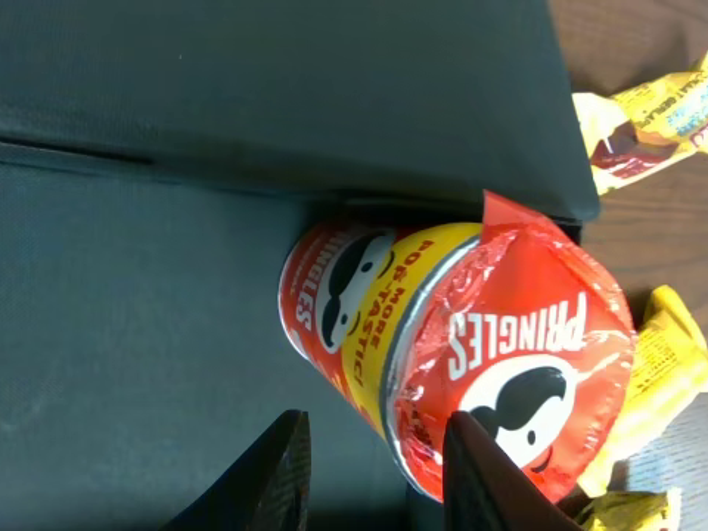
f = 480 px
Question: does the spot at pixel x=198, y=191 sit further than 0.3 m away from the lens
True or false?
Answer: False

